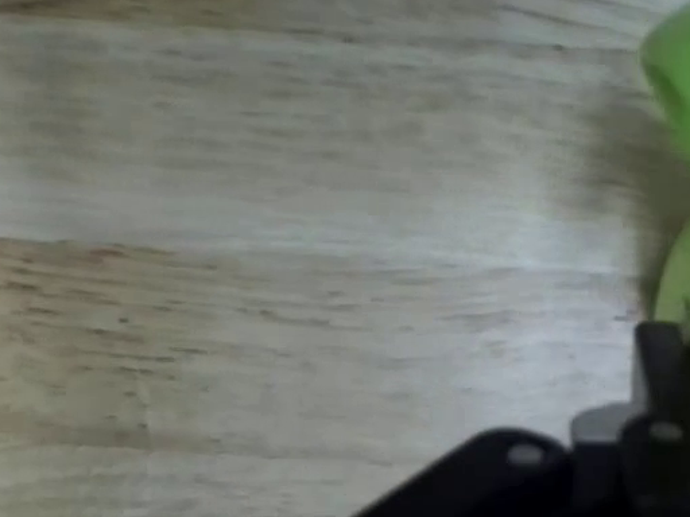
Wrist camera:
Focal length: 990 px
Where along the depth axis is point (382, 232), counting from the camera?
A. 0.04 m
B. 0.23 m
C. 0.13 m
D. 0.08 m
B.
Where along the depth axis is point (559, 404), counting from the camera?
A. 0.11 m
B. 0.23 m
B.
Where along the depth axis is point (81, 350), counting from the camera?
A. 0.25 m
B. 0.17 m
A.
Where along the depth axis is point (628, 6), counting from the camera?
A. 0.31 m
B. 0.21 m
B.
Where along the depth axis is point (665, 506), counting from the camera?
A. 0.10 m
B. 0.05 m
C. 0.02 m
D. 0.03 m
A.
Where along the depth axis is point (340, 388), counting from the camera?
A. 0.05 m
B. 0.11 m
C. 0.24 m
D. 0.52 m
C.
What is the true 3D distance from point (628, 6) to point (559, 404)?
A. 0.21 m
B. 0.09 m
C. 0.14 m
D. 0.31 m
B.
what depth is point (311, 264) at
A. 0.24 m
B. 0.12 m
A.
